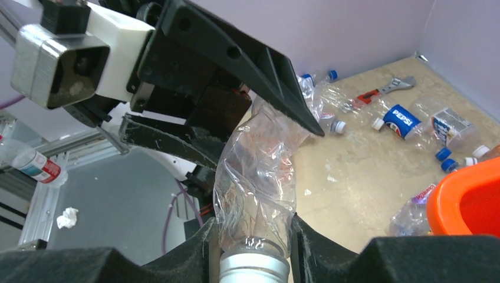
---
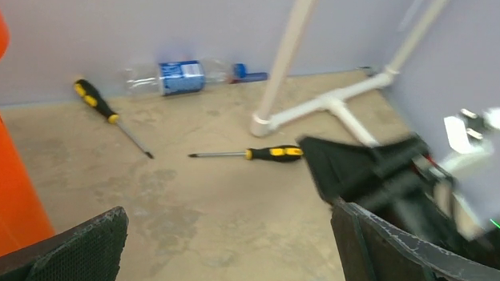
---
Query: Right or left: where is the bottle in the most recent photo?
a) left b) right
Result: a
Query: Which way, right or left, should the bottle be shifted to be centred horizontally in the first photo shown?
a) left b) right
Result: a
